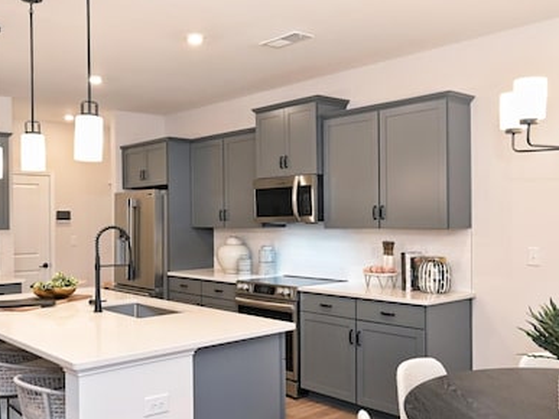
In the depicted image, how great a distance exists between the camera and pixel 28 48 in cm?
427

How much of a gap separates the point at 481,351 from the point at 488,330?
0.16 meters

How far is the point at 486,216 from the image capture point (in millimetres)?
4235

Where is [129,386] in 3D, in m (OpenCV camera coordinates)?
(-0.61, 0.71, 2.40)

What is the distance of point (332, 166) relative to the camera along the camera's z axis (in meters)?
4.82

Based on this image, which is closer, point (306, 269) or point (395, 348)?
point (395, 348)

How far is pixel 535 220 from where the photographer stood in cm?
398

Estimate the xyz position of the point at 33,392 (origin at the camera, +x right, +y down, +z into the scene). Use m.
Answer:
(-1.06, 0.79, 2.54)

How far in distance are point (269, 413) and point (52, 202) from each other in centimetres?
538

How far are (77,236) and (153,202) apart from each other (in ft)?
7.33

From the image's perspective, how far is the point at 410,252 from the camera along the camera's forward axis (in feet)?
15.2

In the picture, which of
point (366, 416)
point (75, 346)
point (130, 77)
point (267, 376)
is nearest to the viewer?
point (366, 416)

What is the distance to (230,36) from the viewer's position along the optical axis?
4123 millimetres

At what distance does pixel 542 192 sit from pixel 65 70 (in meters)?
3.68

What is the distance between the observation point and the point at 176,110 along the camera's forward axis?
685 centimetres

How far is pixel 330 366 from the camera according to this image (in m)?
4.48

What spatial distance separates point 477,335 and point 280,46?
8.03 feet

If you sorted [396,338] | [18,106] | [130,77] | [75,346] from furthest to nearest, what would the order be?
[18,106]
[130,77]
[396,338]
[75,346]

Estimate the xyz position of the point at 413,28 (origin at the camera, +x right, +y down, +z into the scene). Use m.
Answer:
(0.87, -1.17, 4.00)

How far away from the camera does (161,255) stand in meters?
6.08

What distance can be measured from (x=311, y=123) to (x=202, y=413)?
2777 mm

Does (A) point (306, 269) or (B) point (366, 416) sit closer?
(B) point (366, 416)

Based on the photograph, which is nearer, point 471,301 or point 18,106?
point 471,301
